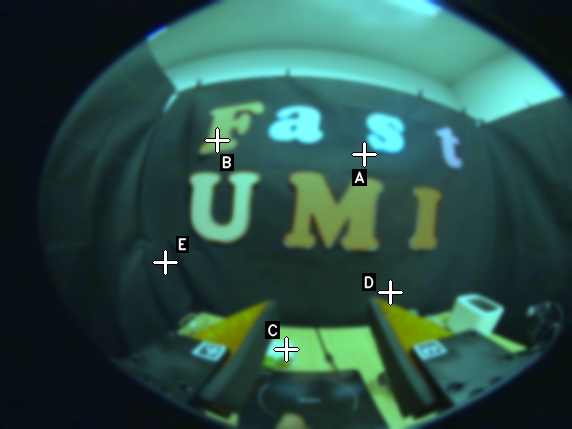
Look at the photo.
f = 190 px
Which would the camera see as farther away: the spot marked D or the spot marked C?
The spot marked D.

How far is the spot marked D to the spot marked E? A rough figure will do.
About 37 in.

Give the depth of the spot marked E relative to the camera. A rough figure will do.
About 27 in.

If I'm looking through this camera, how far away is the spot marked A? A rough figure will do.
About 26 in.

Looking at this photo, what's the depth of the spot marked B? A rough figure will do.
About 29 in.

